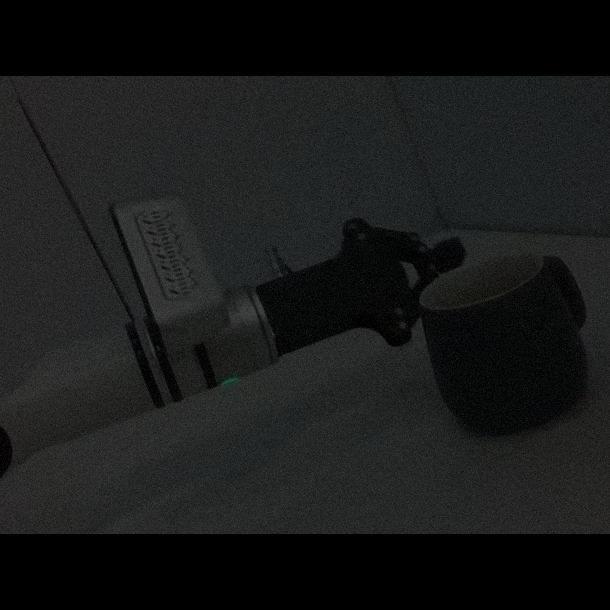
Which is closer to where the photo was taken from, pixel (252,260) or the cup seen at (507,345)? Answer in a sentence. The cup seen at (507,345) is closest.
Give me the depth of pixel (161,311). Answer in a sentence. It's 48.4 centimeters away.
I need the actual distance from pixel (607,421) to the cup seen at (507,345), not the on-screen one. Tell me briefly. 7.0 centimeters
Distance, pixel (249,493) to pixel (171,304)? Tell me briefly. roughly 15.4 centimeters
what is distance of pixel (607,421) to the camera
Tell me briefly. About 47.6 centimeters.
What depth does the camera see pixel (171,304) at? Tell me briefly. About 48.8 centimeters from the camera.
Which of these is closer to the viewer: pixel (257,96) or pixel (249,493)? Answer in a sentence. Pixel (249,493) is closest.
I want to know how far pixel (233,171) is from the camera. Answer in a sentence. It's roughly 90.6 centimeters from the lens.
